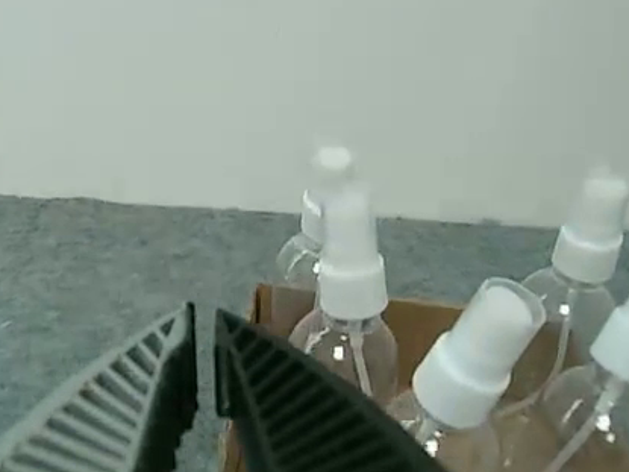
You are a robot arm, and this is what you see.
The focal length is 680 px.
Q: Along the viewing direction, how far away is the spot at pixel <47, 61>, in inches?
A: Relative to the camera, the spot at pixel <47, 61> sits at a depth of 18.1 inches.
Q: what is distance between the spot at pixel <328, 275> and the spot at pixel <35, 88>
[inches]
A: Taking depth into account, the spot at pixel <328, 275> and the spot at pixel <35, 88> are 12.5 inches apart.
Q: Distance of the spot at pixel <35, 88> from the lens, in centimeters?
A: The spot at pixel <35, 88> sits 47.0 centimeters from the camera.
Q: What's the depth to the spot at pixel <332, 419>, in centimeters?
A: In this image, the depth of the spot at pixel <332, 419> is roughly 9.7 centimeters.
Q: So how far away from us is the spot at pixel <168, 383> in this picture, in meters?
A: The estimated depth of the spot at pixel <168, 383> from the camera is 0.106 meters.
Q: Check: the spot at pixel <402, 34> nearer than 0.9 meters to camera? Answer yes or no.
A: Yes.
